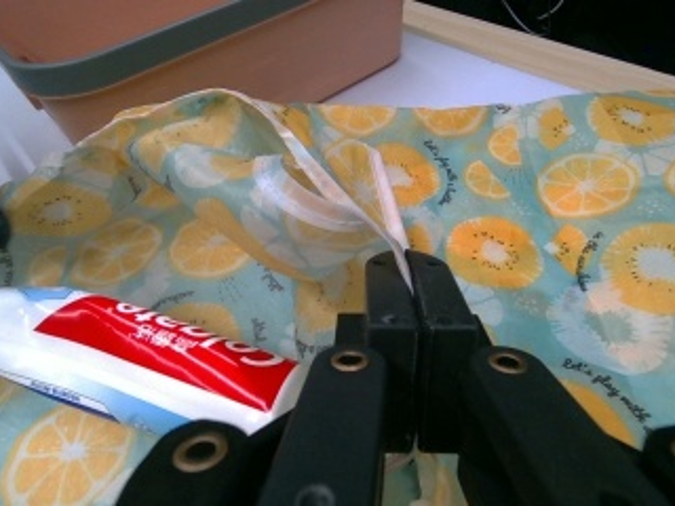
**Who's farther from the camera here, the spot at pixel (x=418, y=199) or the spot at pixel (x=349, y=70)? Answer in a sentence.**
Given the spot at pixel (x=418, y=199) and the spot at pixel (x=349, y=70), the farther one from the lens is the spot at pixel (x=349, y=70).

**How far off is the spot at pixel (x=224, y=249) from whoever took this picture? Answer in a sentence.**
The distance between the lens and the spot at pixel (x=224, y=249) is 0.250 m.

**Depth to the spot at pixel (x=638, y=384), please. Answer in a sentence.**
The spot at pixel (x=638, y=384) is at a depth of 0.172 m.

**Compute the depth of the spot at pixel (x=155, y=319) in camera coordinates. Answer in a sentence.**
The scene depth at the spot at pixel (x=155, y=319) is 0.185 m.

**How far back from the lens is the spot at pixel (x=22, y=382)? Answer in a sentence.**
The range from the camera to the spot at pixel (x=22, y=382) is 0.188 m.

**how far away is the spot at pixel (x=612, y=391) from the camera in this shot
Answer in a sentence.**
The picture puts the spot at pixel (x=612, y=391) at a depth of 0.173 m.

